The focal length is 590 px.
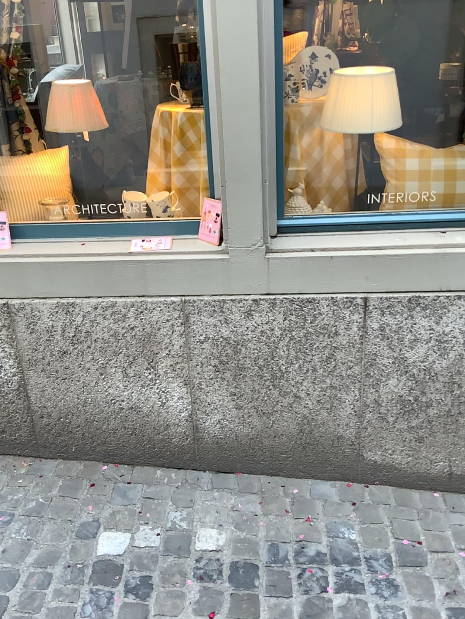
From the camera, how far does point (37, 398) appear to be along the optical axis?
7.34ft

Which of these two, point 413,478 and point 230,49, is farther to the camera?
point 413,478

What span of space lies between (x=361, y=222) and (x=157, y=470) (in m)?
1.20

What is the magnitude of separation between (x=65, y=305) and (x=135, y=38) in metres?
1.95

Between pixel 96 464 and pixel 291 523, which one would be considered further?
pixel 96 464

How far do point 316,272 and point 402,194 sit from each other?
0.44 m

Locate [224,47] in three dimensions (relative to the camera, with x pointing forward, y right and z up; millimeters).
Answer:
(1711, -23, 764)

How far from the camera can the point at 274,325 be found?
2.05m

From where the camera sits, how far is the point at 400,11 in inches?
118

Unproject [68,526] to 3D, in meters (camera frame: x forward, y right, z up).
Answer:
(2.01, -0.56, -0.74)

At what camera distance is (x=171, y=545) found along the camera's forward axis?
197 centimetres

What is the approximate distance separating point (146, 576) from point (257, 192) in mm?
1264

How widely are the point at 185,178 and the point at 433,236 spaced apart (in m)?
0.96

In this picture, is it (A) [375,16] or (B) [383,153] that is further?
(A) [375,16]

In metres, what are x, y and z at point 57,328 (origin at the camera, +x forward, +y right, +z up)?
(2.11, -0.63, -0.07)

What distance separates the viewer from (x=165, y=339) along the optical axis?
210 centimetres

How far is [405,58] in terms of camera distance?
301 cm

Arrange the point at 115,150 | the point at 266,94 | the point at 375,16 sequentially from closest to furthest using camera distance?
the point at 266,94
the point at 375,16
the point at 115,150

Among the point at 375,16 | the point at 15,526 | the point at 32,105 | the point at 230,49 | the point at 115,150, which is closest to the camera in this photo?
the point at 230,49

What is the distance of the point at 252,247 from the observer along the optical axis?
6.46ft

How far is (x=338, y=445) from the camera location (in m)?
2.22

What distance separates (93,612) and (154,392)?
2.44ft

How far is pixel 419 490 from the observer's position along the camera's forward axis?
7.41ft
